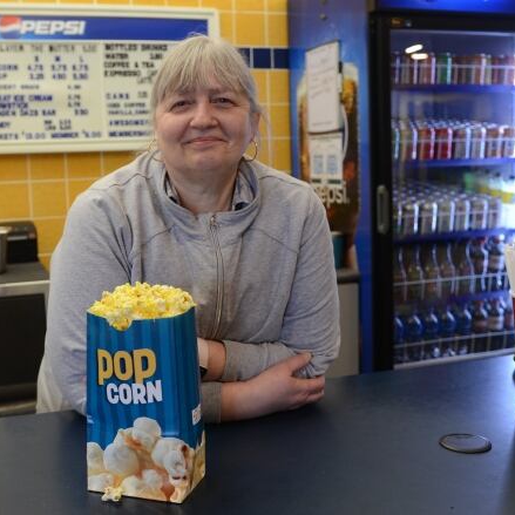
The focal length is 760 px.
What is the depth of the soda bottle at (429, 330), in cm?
360.9
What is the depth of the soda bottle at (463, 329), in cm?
366.6
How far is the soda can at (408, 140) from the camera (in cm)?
339.8
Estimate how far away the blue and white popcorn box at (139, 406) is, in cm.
110.0
